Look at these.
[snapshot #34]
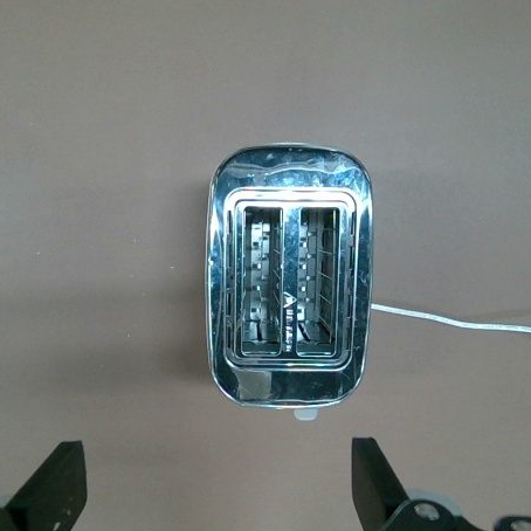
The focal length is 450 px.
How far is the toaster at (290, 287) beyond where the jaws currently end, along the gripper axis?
25.7 centimeters
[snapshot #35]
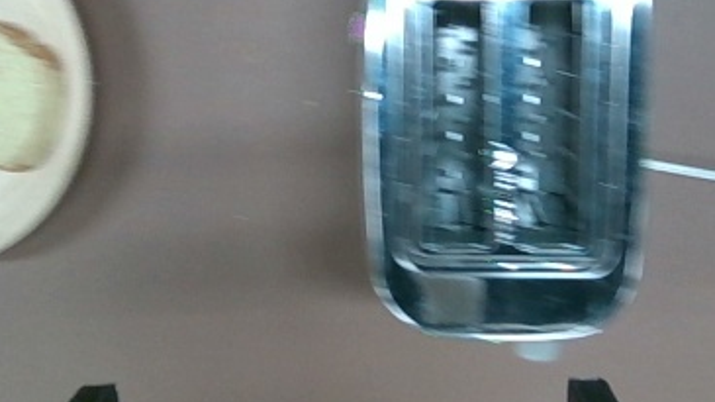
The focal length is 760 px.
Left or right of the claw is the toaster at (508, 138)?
Right
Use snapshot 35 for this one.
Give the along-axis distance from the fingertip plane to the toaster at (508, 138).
25.2 centimeters
